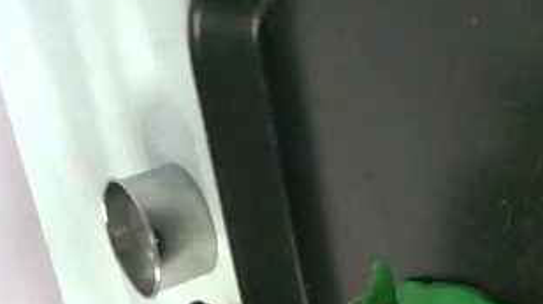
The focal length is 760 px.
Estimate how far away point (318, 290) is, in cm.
32.7
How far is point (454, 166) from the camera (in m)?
0.234
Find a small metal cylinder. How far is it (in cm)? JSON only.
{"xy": [155, 211], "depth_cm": 38.7}
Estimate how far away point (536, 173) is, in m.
0.208
